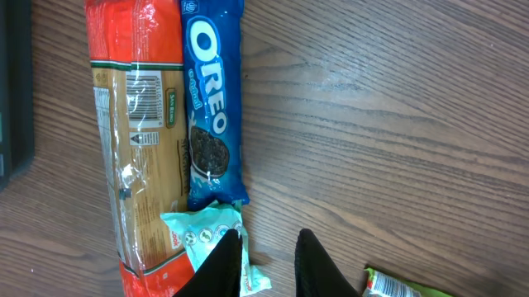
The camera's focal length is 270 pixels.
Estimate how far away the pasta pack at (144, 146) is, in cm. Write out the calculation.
Physical span ≈ 6.9 cm
Endpoints: (103, 150), (187, 143)
Span in the image = √((187 − 103)² + (150 − 143)²) = 84 px
Distance from the camera = focal length × physical span / span in the image = 270 × 6.9 / 84 = 22.2 cm
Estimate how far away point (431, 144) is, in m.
0.259
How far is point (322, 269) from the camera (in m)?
0.066
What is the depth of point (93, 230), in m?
0.294
